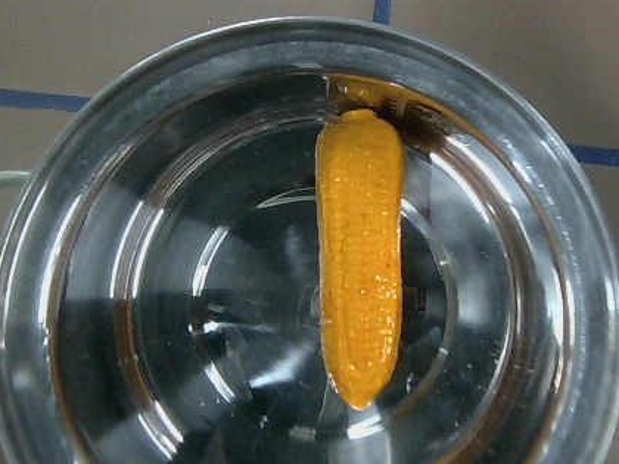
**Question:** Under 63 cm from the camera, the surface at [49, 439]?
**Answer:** yes

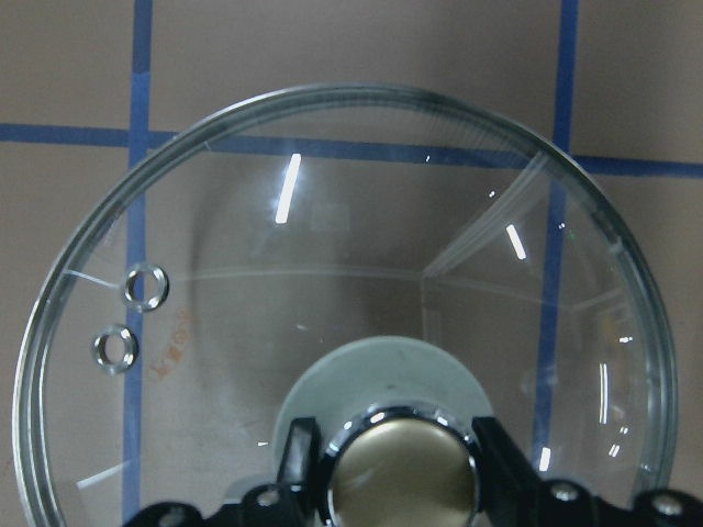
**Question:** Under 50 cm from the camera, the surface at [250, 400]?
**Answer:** yes

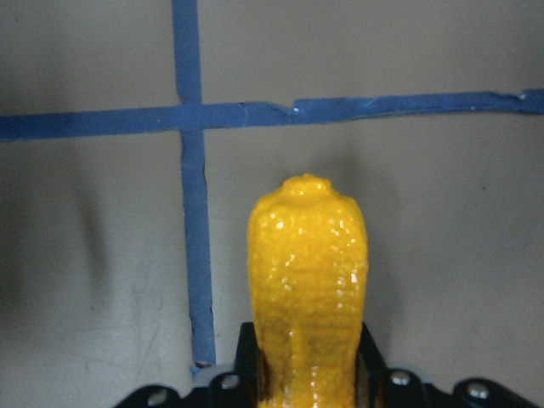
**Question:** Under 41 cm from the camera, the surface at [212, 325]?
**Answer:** yes

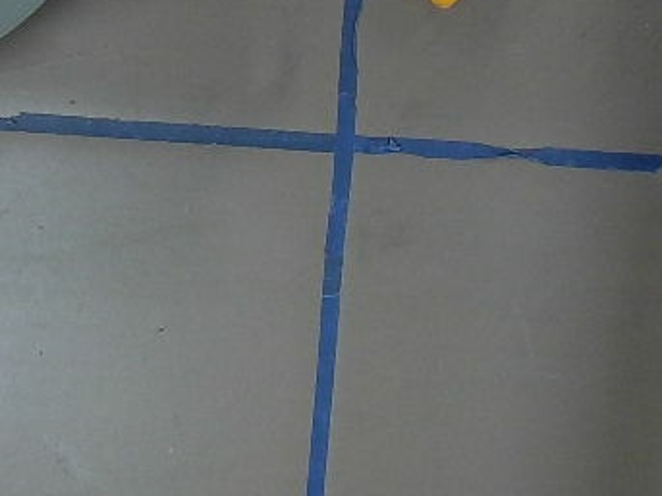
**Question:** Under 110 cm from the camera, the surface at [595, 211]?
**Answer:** yes

